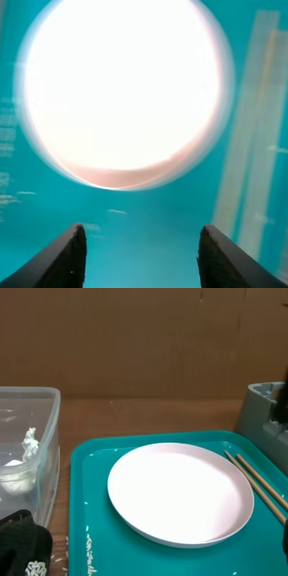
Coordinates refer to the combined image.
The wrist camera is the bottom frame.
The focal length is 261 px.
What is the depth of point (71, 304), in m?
0.500
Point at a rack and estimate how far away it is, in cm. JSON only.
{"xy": [264, 408], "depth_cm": 42.9}
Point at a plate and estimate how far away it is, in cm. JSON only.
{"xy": [180, 491], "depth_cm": 34.8}
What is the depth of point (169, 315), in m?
0.543
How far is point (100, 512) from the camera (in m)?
0.311
